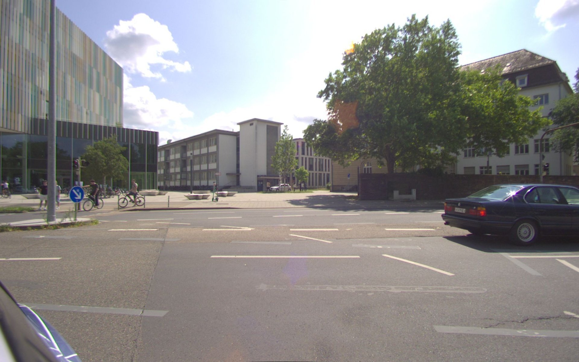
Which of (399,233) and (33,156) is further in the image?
(33,156)

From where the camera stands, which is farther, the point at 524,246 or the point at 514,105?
the point at 514,105

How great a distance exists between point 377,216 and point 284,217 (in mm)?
4293

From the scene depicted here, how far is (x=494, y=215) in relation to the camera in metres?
6.73

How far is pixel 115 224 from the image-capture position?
11.0m

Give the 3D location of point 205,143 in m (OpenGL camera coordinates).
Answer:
(-16.17, 7.31, -61.35)

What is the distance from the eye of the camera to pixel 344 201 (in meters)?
27.0

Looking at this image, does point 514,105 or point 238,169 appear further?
point 238,169

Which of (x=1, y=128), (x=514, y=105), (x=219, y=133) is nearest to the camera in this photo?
(x=514, y=105)

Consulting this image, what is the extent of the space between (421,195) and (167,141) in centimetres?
6777

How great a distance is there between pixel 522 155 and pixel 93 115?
72.9 meters

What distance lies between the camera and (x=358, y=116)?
24.4m

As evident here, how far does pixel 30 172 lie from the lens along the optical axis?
40.5m

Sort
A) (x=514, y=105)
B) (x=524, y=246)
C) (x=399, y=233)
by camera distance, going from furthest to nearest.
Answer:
(x=514, y=105)
(x=399, y=233)
(x=524, y=246)

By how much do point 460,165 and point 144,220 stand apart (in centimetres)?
5176

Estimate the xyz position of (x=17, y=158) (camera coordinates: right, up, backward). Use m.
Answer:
(-35.26, 2.77, -39.66)

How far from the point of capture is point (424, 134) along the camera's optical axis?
24.6 m

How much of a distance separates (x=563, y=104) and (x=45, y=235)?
50822mm

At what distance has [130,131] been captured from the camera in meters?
48.6

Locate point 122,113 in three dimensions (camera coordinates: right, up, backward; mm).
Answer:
(-37968, 15121, -70470)

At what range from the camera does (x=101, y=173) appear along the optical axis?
28.9 meters

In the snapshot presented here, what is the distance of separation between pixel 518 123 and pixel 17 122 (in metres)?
54.2

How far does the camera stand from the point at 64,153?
42899 millimetres
